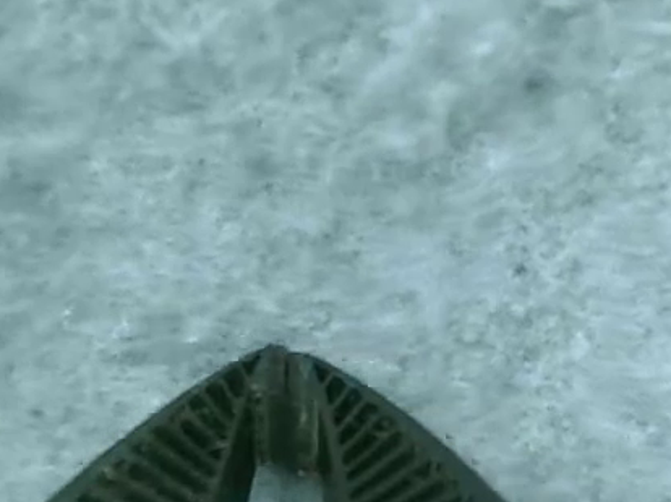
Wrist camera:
Compute the depth of the surface at (602, 67) in camera coordinates. Report lengths in inches. Leave out the unit.
4.0
Where along the depth axis is the surface at (420, 348), counting from the camera (inches)? Leave out the unit.
4.4
How far does the surface at (615, 415) lie from the point of view of this shot (inches)? Leave out the unit.
4.5
Quick one: depth of the surface at (428, 5) (inches)? Leave out the unit.
3.9
Quick one: depth of the surface at (491, 368) (inches)? Leave out the unit.
4.5
Depth estimate for the surface at (13, 478), please. Report lengths in inches. Leave out the unit.
4.8
Between the surface at (13, 478) and the surface at (491, 368), what's the distance (inches)? Leave out the unit.
3.1
